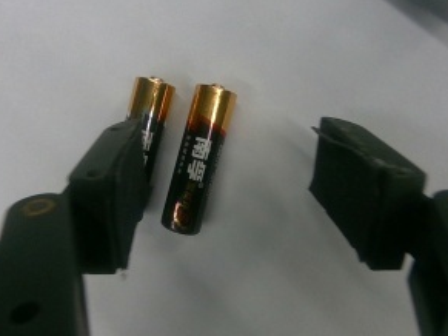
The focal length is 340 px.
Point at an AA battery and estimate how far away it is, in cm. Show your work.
Pixel: (214, 100)
Edge pixels: (177, 232), (218, 85)
Size in the image = √((218 - 177)² + (232 - 85)²) = 153 px
Physical size ≈ 5.0 cm
Distance = focal length × physical size / size in the image = 340 × 5.0 / 153 = 11.1 cm
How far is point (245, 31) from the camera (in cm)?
11.8
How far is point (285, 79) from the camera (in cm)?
11.7
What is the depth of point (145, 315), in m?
0.127
